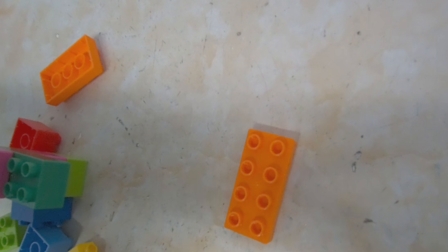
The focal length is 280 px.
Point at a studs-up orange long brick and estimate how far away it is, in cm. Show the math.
Position in the image: (267, 155)
Opposite edges: (236, 180), (283, 192)
Span in the image = sqrt((283 - 236)^2 + (192 - 180)^2) = 49 px
Real span: about 3.2 cm
Distance = focal length * real span / span in the image = 280 * 3.2 / 49 = 18.3 cm
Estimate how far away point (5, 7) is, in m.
0.306
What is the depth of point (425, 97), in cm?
15.0
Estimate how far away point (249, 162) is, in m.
0.175
